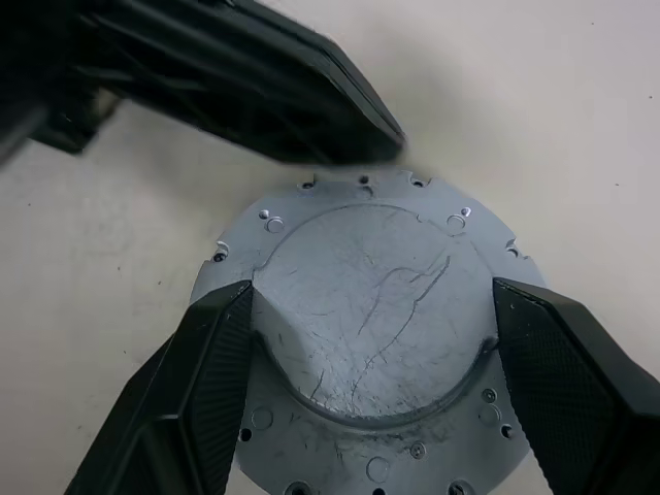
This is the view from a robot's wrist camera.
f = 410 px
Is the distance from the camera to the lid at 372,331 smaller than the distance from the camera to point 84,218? yes
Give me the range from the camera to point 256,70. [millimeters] 81
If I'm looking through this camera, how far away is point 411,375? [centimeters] 9
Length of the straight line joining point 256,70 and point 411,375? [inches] 3
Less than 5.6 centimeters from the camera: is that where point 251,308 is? no
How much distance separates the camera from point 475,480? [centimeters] 8
